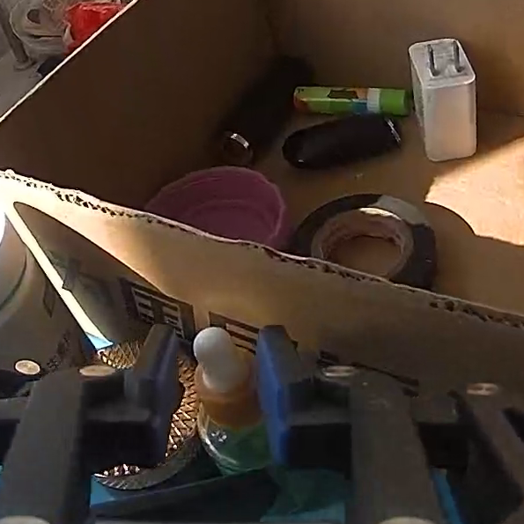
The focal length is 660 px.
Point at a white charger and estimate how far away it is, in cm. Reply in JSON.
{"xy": [446, 84], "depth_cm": 30.7}
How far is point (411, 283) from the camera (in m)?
0.273
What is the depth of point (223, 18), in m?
0.363
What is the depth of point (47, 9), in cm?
155.2
